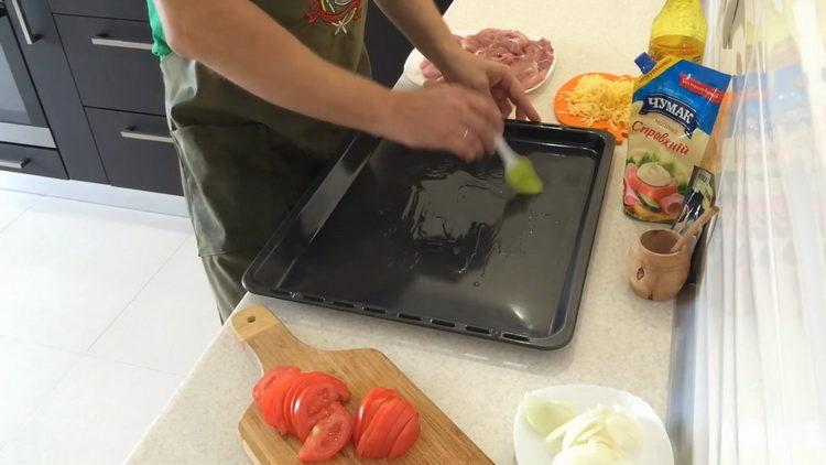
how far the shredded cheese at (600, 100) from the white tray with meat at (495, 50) It comes to 208 mm.
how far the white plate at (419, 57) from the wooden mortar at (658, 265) It comes to 606 mm.
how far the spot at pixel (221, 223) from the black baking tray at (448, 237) It comes to 335 mm.
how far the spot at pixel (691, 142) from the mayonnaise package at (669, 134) It comes to 27 mm.
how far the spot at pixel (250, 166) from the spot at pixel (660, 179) It comes to 527 mm.
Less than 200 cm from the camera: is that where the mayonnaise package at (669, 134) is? Yes.
